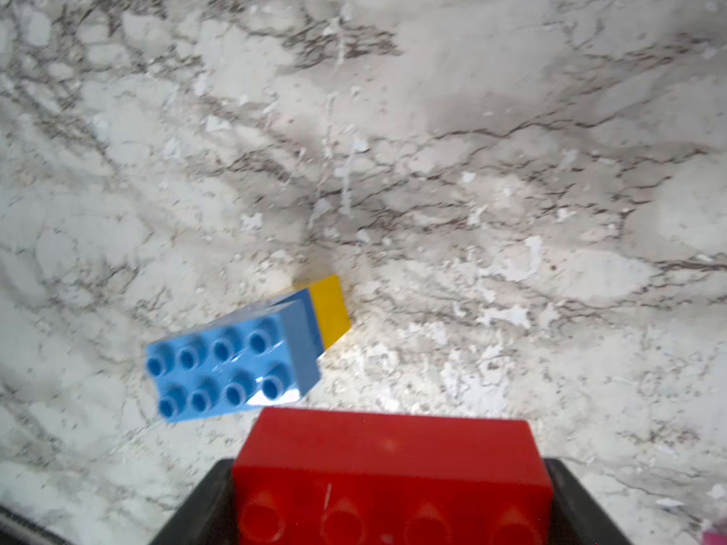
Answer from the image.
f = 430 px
1. A person faces the camera. To push the long red lego brick at pixel 389,507 toward the blue brick at pixel 232,365, which way should they slide it, their left or right?
right
2. If things can only be pushed leftward in the camera's view, which of the long red lego brick at pixel 389,507 or the blue brick at pixel 232,365 should be pushed to widen the gap between them?
the blue brick
